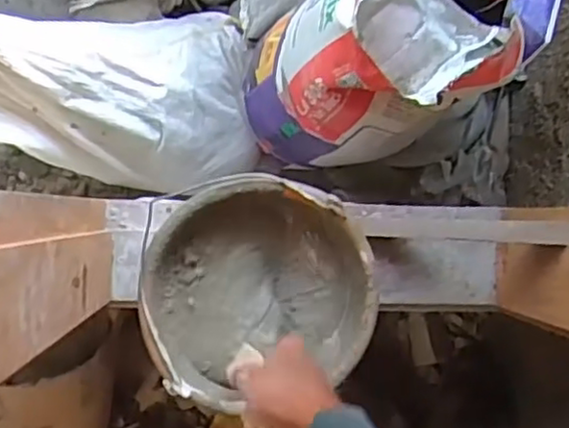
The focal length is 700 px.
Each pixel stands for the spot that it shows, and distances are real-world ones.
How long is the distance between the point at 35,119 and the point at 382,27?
1.778 feet

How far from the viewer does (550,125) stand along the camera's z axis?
3.768 ft

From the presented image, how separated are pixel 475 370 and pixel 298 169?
1.646 feet

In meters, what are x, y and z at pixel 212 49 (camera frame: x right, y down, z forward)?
(-0.120, -0.275, 1.156)

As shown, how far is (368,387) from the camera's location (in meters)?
1.242

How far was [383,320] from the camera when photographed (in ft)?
4.409

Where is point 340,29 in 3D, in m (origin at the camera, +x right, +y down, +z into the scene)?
(0.065, -0.212, 0.798)

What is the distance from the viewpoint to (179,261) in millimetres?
734

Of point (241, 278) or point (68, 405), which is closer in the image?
point (241, 278)

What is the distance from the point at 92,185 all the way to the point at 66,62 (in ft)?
1.146

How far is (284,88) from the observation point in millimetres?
1013

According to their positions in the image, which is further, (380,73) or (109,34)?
(109,34)

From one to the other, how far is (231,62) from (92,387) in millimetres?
573

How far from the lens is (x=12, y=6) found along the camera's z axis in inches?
52.38

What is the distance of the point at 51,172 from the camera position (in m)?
1.272

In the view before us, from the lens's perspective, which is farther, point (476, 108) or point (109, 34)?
point (476, 108)

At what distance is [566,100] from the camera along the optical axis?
1.106 m

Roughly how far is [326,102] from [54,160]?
0.458 m

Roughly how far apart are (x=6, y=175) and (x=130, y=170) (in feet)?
0.990

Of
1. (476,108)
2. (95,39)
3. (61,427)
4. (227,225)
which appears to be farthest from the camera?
(476,108)

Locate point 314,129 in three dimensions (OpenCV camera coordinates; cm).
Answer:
(4.3, -12.1, 99.5)

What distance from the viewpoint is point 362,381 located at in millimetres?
1247

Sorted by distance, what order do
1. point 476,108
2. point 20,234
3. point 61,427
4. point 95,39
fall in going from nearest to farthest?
point 20,234, point 95,39, point 61,427, point 476,108
